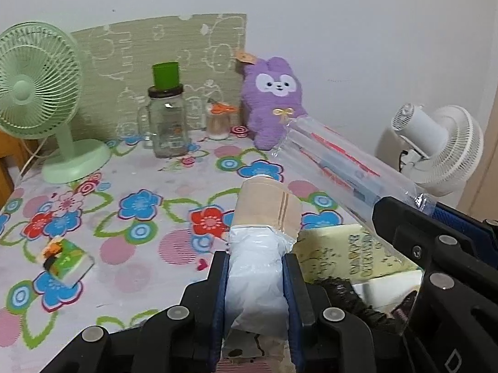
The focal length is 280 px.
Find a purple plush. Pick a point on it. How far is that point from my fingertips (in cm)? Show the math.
Where the fingertips would meet: at (251, 261), depth ~ 13.1 cm
Purple plush: at (270, 90), depth ~ 57.1 cm
Forward = object depth - fingertip depth = 57.1 - 13.1 = 44.0 cm
Right of the fingertips ~ 4.0 cm
Down from the fingertips ~ -24.2 cm
Total distance = sqrt(forward**2 + right**2 + down**2) = sqrt(44.0**2 + 4.0**2 + (-24.2)**2) = 50.4 cm
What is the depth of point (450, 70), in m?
0.741
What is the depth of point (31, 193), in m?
0.440
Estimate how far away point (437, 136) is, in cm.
63.7
